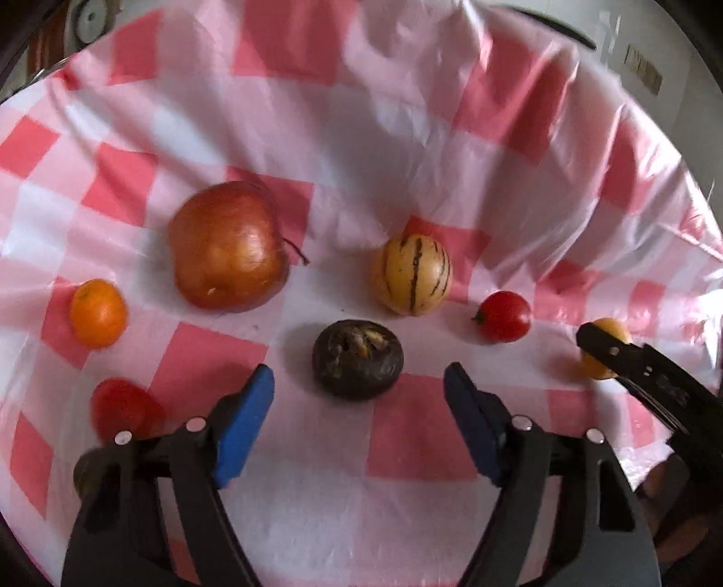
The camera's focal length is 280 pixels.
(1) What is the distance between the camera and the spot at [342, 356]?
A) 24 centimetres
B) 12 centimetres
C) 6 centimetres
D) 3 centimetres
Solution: B)
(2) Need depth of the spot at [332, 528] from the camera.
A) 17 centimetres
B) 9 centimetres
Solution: B)
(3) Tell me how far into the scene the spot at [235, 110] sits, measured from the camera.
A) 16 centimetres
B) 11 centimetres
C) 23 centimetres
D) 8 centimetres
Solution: B)
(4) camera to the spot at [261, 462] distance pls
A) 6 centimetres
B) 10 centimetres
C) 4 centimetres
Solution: B)
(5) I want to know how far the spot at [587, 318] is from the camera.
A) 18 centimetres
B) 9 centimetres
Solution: A)
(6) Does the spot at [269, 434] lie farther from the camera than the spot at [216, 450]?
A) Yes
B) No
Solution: A)
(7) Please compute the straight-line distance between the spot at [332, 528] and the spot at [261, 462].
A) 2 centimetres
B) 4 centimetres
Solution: B)
